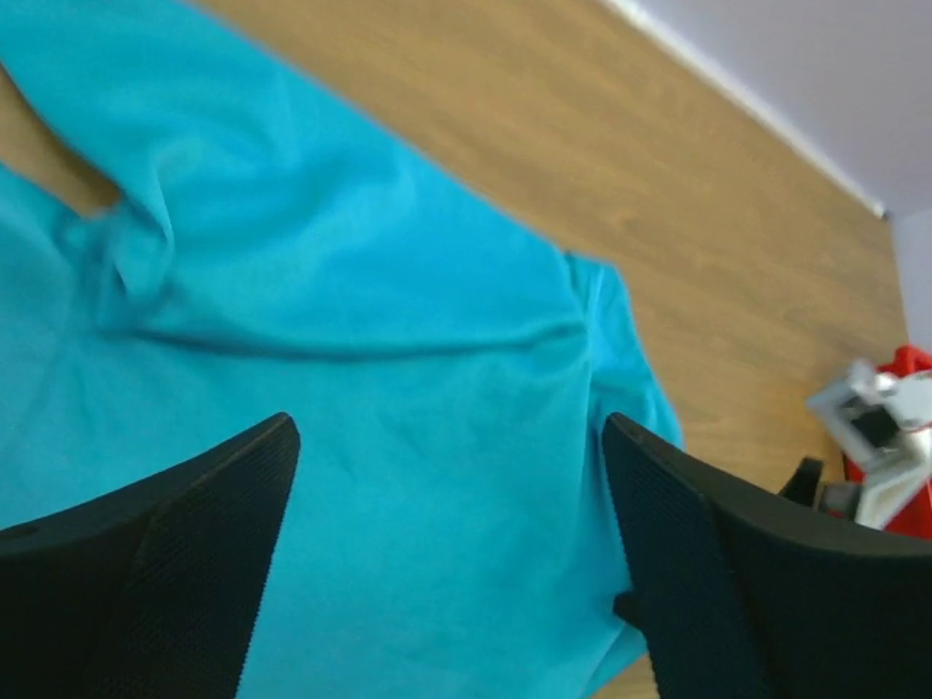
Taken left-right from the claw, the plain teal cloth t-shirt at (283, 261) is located 8.9 cm to the left.
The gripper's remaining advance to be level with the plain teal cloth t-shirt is 14.2 cm.
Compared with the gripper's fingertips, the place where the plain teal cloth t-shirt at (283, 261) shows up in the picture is higher.
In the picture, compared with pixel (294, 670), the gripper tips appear higher.
